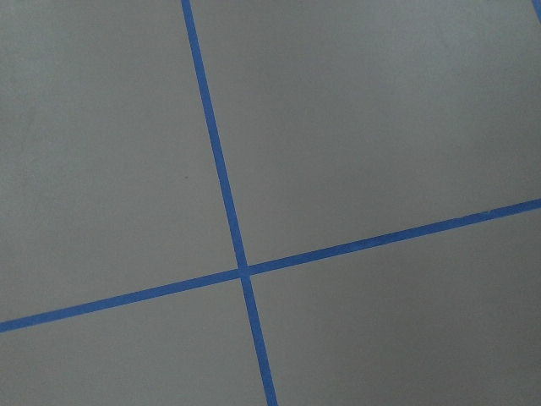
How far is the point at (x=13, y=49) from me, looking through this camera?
It's 44.5 centimeters away.
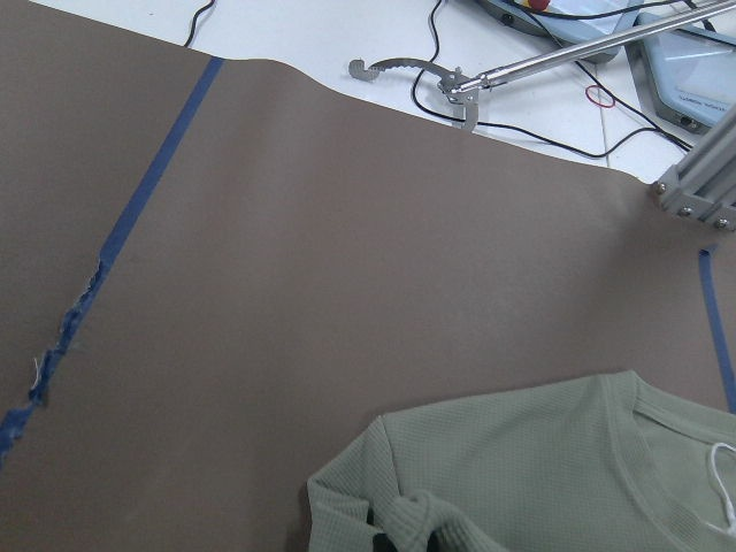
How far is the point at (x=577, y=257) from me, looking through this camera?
It's 38.3 centimeters away.
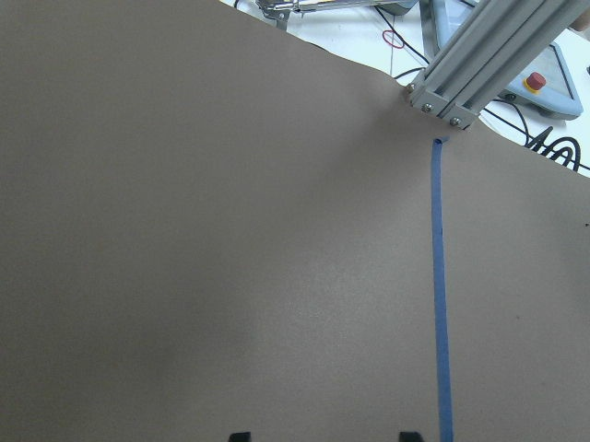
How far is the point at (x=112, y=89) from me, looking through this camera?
It's 29.8 centimeters away.
